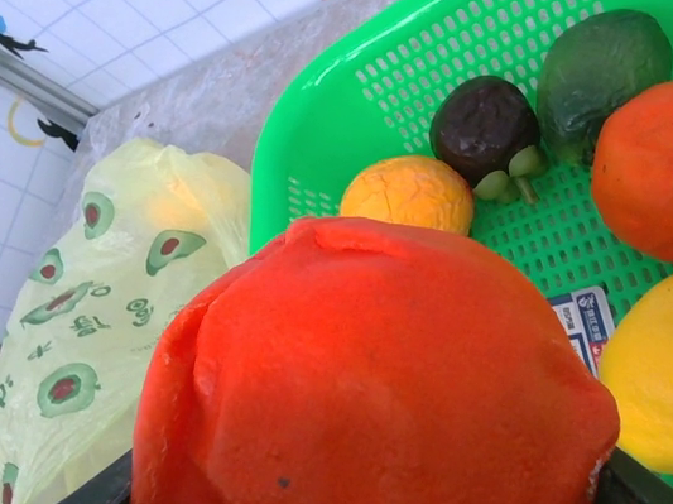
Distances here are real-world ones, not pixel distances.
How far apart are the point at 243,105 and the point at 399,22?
0.289 meters

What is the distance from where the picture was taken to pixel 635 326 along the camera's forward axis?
175 mm

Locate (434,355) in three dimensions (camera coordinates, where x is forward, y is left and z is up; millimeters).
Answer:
(65, -13, -14)

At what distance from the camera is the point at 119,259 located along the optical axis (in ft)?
1.432

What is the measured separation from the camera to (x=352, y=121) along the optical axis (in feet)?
1.010

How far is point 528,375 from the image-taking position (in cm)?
6.5

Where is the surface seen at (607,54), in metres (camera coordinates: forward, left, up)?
(0.224, -0.128, 0.093)

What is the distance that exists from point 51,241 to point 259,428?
28.85 inches

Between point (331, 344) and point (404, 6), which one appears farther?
point (404, 6)

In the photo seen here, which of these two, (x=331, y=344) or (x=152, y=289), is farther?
(x=152, y=289)

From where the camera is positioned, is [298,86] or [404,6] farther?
[298,86]

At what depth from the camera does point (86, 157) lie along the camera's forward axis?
0.730 m

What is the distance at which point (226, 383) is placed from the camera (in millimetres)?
66

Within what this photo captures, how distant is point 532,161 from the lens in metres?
0.254

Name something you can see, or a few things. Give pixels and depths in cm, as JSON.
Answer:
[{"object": "red fruit", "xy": [369, 401], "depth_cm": 6.3}]

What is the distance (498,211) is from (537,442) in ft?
0.792

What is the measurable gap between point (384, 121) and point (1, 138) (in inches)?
26.73

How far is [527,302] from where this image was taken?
0.238ft
